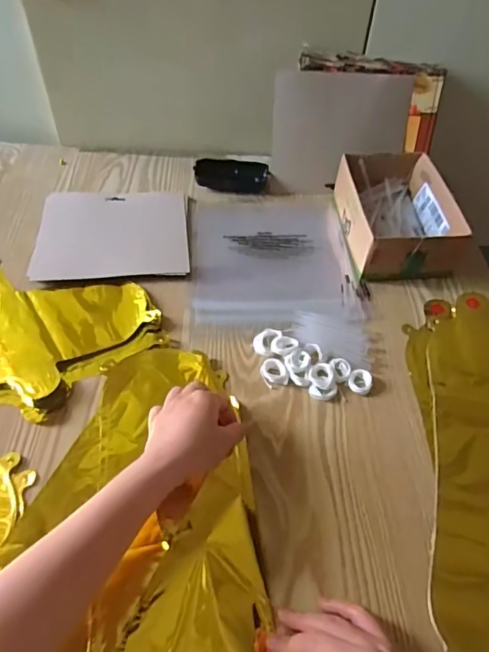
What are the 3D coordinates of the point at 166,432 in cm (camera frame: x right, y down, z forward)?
(-6.4, 8.8, 39.9)

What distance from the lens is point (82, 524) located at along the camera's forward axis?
33.1 centimetres

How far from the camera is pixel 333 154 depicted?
0.75 m

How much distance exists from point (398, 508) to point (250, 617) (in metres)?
0.16

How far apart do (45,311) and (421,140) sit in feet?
1.93

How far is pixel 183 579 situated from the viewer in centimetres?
39.0

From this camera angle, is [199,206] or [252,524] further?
[199,206]

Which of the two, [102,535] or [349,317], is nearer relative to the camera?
[102,535]

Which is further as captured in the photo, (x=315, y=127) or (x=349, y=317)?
(x=315, y=127)

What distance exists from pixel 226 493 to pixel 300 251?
358 mm

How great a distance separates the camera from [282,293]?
60.8 centimetres

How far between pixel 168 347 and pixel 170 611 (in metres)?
0.26

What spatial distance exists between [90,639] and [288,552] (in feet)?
0.55

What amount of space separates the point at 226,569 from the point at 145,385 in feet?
0.65

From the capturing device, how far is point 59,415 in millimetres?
490

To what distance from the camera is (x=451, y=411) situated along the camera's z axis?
502 millimetres

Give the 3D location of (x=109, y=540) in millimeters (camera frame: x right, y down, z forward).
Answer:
(-95, 151, 341)

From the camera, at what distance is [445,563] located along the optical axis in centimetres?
41.1

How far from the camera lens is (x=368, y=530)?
429 millimetres

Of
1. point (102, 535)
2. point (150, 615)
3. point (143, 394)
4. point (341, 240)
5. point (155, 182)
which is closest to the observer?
point (102, 535)

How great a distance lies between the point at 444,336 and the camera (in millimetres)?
569

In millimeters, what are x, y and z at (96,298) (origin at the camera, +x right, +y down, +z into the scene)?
(-177, -33, 583)

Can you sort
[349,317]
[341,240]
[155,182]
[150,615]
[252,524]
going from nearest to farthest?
[150,615], [252,524], [349,317], [341,240], [155,182]
